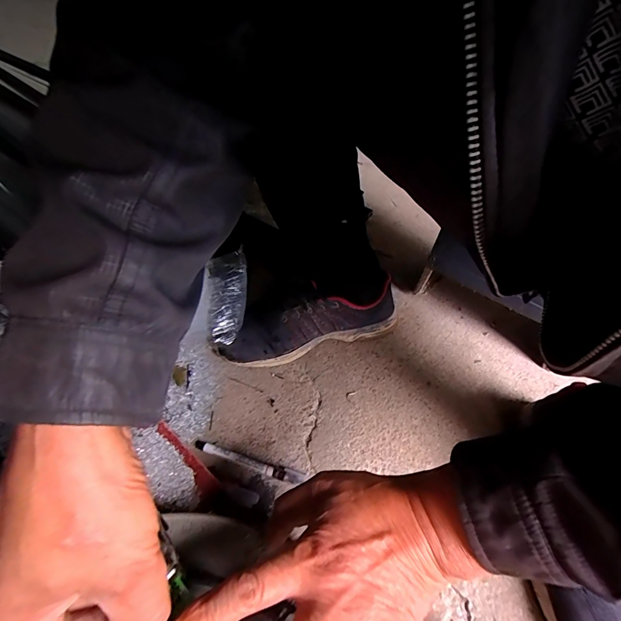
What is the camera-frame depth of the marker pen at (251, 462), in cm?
42.3
